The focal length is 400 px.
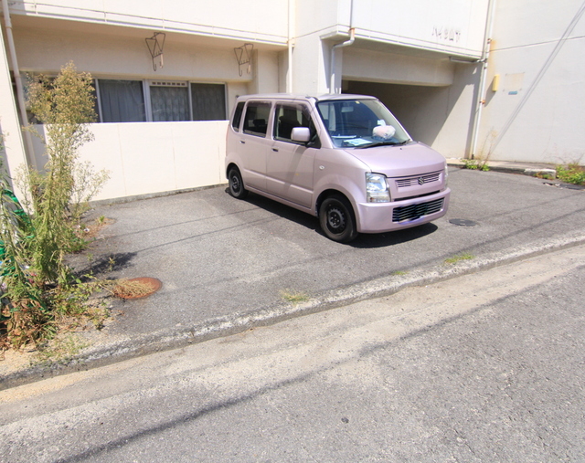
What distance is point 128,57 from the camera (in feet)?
29.9

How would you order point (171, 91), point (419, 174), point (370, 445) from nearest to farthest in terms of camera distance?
point (370, 445) < point (419, 174) < point (171, 91)

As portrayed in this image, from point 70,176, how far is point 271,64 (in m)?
7.82

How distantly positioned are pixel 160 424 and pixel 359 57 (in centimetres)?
1043

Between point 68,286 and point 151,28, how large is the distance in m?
6.54

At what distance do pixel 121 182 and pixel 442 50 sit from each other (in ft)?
29.8

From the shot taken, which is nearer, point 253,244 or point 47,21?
point 253,244

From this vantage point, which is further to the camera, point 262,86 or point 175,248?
point 262,86

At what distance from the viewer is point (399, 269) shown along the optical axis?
16.6 ft

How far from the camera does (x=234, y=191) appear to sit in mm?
8445

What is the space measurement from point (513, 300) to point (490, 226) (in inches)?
101

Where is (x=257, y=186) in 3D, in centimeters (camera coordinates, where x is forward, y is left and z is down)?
(748, 65, -83)

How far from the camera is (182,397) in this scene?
9.76 feet

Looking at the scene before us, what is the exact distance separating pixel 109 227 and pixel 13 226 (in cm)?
309

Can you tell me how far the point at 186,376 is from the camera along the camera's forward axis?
3217mm

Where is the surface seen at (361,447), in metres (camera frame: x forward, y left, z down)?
(2.52, -0.43, 1.34)

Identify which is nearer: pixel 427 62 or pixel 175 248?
pixel 175 248

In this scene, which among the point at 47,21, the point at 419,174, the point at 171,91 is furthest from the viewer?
the point at 171,91

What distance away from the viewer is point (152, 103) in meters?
10.1

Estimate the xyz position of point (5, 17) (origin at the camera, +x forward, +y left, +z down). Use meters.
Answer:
(6.80, 4.82, -3.60)

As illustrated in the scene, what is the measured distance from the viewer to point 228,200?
27.5 ft

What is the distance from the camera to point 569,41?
10891 millimetres

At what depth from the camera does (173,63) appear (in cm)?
968
